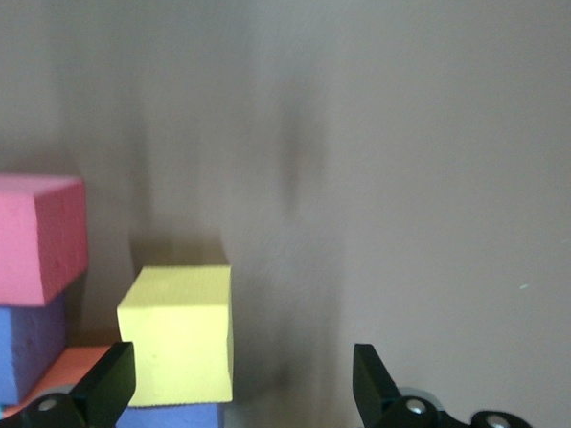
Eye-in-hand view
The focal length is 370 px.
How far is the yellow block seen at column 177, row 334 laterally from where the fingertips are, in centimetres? 3.4 centimetres to the left.
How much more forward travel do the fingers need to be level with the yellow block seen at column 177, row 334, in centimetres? 1.8 centimetres.
